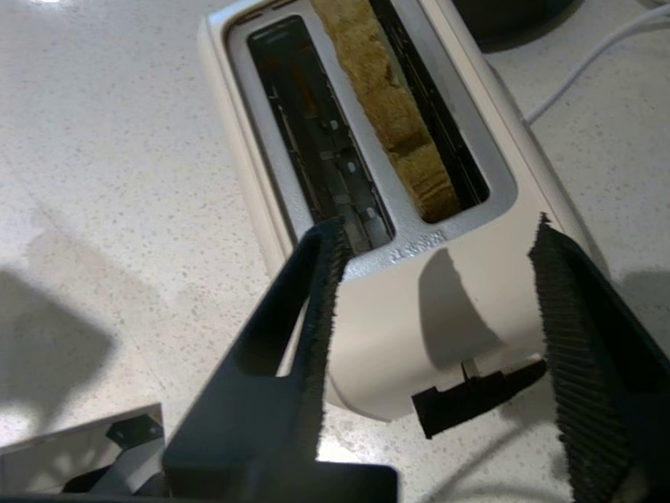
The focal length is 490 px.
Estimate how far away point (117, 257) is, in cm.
38.1
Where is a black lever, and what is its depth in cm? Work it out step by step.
Location: (470, 400)
Edges: (466, 362), (490, 409)
Size in the image = sqrt((490 - 466)**2 + (409 - 362)**2) = 53 px
Actual size ~ 1.9 cm
Distance = focal length * actual size / size in the image = 490 * 1.9 / 53 = 17.6 cm
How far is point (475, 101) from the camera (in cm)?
19.1
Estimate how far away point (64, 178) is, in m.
0.409
